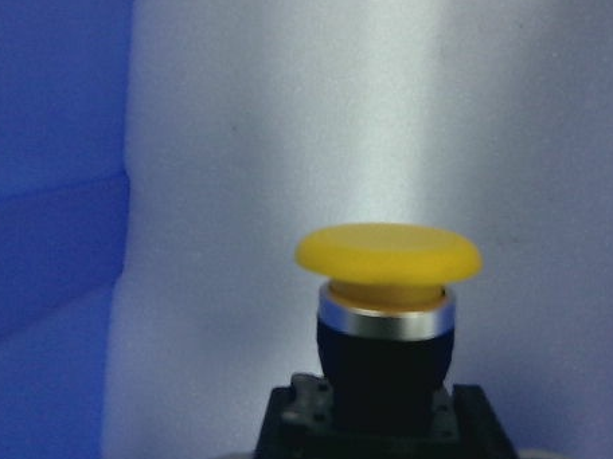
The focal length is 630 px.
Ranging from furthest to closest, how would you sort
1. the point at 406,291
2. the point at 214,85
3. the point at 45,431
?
1. the point at 214,85
2. the point at 45,431
3. the point at 406,291

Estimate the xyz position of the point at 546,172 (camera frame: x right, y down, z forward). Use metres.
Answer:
(0.076, -0.018, 0.195)

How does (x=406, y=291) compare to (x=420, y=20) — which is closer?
(x=406, y=291)

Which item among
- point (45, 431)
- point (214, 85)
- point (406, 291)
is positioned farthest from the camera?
point (214, 85)

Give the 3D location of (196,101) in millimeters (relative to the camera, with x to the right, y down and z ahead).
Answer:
(-35, -41, 199)

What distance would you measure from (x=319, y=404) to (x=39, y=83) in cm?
9.8

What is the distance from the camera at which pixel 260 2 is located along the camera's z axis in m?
0.195

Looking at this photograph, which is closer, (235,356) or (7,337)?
(7,337)

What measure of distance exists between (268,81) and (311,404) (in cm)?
10.3

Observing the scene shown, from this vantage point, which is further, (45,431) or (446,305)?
(45,431)

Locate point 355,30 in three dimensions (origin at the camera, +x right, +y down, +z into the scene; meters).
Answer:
(0.015, -0.063, 0.194)

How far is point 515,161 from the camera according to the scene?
7.69 inches

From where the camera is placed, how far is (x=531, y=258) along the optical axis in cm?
19.9

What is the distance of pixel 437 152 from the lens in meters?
0.197

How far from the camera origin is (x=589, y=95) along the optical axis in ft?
0.627

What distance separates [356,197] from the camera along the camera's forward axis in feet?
0.657

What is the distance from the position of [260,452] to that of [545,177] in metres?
0.125

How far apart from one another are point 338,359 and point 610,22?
0.137 metres

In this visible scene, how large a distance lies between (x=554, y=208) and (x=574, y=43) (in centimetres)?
5.2

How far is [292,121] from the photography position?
199 mm

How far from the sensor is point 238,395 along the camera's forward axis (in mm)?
211

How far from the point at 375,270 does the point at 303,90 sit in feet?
0.259

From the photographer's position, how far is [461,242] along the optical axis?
183mm
